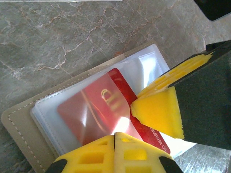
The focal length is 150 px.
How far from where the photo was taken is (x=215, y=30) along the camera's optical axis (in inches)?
13.09

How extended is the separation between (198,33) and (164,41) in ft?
0.406

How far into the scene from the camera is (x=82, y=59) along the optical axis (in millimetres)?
116

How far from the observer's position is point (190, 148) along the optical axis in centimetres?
15.8

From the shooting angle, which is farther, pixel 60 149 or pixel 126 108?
pixel 126 108

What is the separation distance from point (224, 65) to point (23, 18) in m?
0.128

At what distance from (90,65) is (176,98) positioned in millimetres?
70

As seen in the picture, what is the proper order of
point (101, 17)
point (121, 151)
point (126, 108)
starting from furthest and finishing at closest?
point (101, 17) → point (126, 108) → point (121, 151)

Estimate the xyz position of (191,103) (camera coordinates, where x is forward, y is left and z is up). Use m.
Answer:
(0.084, -0.044, -0.010)

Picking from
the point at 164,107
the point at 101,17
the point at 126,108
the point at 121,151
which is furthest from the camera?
the point at 101,17

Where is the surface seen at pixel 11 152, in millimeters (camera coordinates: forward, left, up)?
(76, 55, -35)

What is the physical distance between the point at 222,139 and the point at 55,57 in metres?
0.119

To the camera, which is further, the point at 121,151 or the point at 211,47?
the point at 211,47

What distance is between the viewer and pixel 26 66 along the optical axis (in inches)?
3.62

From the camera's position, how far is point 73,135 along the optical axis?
0.286ft

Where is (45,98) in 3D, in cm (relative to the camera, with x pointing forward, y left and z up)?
(9.0, 4.3, -0.7)

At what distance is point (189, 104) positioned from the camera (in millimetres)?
84

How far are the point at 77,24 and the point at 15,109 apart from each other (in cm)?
8.2

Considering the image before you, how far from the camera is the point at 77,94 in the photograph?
0.311 ft

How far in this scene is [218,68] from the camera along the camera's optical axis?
0.078 metres

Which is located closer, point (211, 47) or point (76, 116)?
point (76, 116)

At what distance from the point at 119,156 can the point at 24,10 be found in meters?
0.113

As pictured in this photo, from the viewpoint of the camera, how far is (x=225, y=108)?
0.265ft
